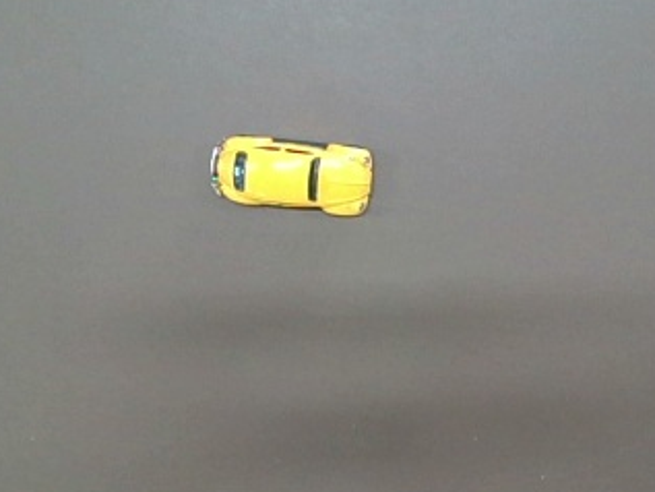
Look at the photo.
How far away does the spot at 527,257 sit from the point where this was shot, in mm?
566

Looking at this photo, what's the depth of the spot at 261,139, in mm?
552

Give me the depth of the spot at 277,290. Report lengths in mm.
585

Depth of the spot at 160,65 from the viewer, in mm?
564

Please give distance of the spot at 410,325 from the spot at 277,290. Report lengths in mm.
100

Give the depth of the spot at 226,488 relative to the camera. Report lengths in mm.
615

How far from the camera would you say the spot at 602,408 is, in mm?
580

